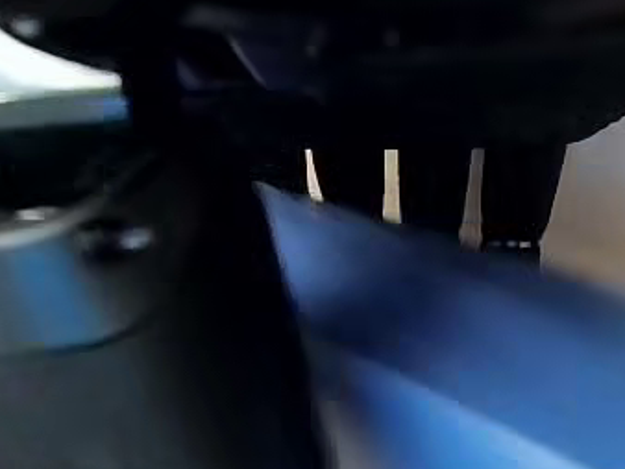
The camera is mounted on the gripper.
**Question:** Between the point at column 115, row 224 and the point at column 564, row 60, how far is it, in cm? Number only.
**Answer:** 4.5

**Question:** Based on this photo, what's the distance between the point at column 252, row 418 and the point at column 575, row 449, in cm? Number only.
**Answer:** 4.0

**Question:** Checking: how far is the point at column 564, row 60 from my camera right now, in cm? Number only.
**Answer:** 5.4

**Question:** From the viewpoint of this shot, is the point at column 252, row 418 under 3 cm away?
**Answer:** no

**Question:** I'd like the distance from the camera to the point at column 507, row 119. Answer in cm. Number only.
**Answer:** 6.6

